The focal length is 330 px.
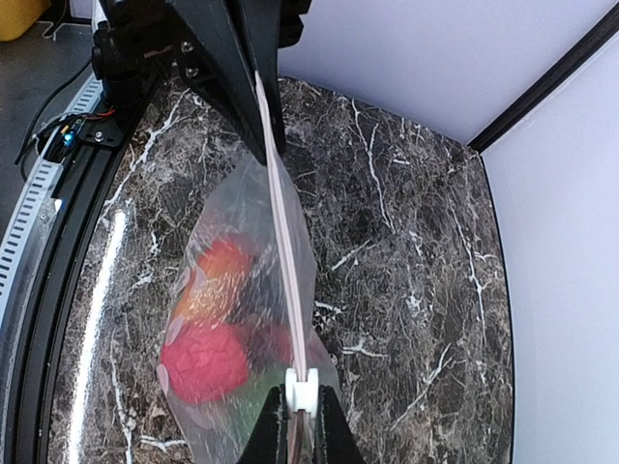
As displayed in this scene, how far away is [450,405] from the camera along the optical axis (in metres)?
0.425

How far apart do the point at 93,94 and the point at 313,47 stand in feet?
1.341

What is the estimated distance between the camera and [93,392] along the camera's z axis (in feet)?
0.953

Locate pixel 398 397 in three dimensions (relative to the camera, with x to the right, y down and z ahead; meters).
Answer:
(0.136, 0.229, 0.406)

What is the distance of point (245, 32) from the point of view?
0.112 metres

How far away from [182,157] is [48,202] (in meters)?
0.201

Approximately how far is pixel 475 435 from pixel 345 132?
1.869ft

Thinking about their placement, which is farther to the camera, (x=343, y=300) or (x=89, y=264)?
(x=343, y=300)

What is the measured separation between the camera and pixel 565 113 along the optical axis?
0.503m

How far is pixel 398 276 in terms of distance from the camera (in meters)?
0.486

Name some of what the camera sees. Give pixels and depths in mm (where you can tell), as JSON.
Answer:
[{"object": "zipper", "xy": [285, 261]}, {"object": "small white slider", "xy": [301, 391], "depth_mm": 85}]

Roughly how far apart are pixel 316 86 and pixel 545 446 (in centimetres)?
80.1

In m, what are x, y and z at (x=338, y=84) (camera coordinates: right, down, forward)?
(0.081, -0.311, 0.647)

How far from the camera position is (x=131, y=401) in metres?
0.303

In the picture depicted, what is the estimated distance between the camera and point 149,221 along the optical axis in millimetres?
394

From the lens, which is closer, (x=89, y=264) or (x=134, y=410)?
(x=134, y=410)

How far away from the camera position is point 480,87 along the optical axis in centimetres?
60.7

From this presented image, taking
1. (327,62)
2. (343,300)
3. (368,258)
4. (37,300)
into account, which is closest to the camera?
(37,300)
